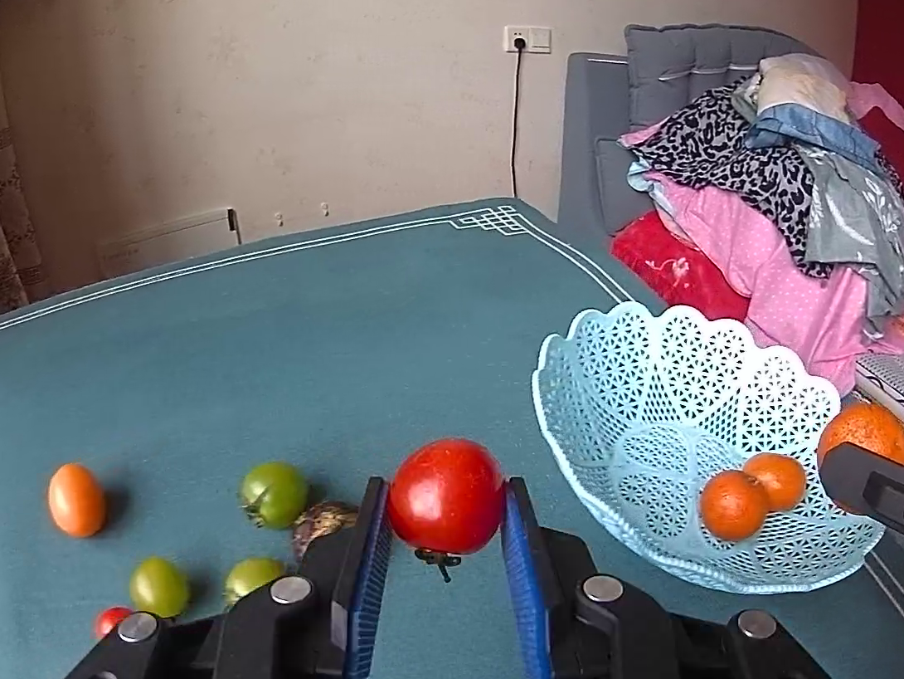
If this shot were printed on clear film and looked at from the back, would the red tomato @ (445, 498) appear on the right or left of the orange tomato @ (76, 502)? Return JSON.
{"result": "left"}

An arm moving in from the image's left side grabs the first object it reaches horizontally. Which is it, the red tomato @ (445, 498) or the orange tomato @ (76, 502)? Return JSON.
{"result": "the orange tomato"}

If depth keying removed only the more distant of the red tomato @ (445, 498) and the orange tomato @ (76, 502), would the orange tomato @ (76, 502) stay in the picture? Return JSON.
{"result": "no"}

